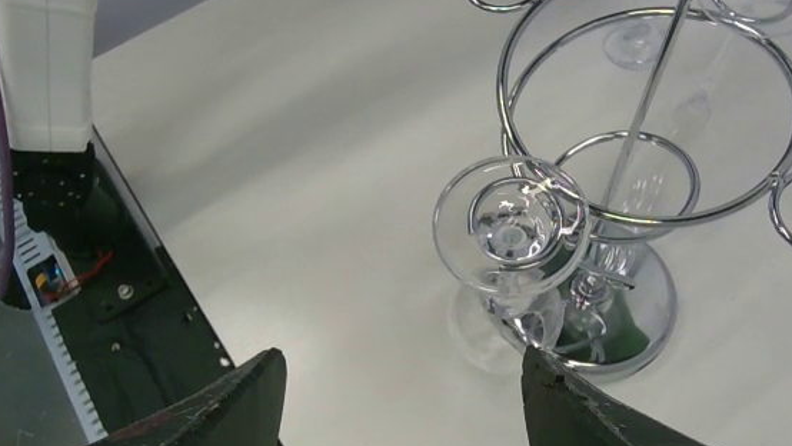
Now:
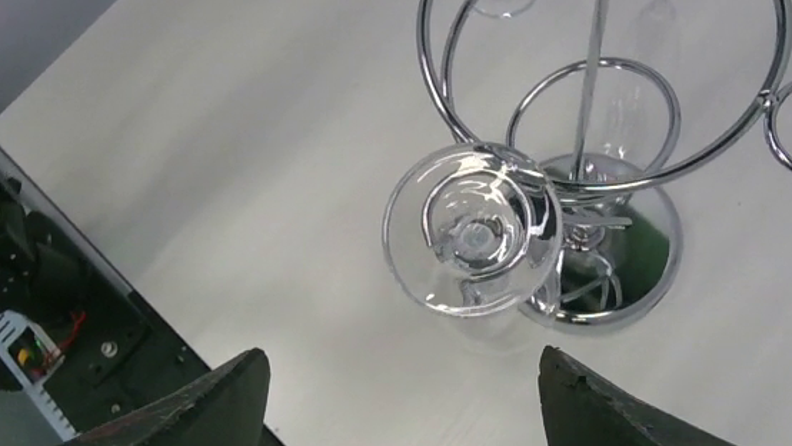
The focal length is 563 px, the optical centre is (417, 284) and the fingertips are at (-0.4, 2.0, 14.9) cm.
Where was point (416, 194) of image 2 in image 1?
[469, 187]
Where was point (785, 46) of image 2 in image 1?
out of view
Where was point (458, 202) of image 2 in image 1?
[503, 202]
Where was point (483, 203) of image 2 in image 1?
[524, 207]
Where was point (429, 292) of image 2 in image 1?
[463, 273]
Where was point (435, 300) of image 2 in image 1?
[467, 277]
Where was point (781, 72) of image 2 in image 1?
[791, 161]
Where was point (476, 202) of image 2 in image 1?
[518, 205]
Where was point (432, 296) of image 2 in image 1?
[464, 277]
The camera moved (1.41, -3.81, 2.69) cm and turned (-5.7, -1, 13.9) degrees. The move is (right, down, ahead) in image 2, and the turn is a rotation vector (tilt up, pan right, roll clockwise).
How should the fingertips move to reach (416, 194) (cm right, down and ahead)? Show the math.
Match in image 1: (469, 187)
Lens distortion: small
Without the rotation = (469, 187) rotated by (5.7, 1, -13.9) degrees = (448, 117)
Disparity in y = 117 − 194 = -77 px
Pixels from centre = 117 − 284 = -167 px
Depth = (focal length × move down − pixels from centre × move ahead) / disparity = (563 × (-3.81) − (-167) × 2.69) / (-77) = (-2145.03 − (-449.23)) / (-77) = -1695.8 / (-77) = 22.0 cm
Right of the camera = (x − centre x) × depth / focal length = (416 − 417) × 22.0 / 563 = 0.0 cm
Down from the camera = (y − centre y) × depth / focal length = (194 − 284) × 22.0 / 563 = -3.5 cm
From the fingertips = (right, down, depth) − fingertips = (0.0, -3.5, 22.0) − (-0.4, 2.0, 14.9) = (0.4, -5.5, 7.1) cm
Between the fingers? no
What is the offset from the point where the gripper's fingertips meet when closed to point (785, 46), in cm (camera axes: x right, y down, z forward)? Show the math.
Match in image 1: out of view, so can't triangulate
Estimated depth ≈ 21.1 cm
Right of the camera ≈ 14.0 cm
Down from the camera ≈ -9.1 cm
From the fingertips = (right, down, depth) − fingertips = (14.0, -9.1, 21.1) − (-0.4, 2.0, 14.9) = (14.4, -11.1, 6.2) cm
Between the fingers? no
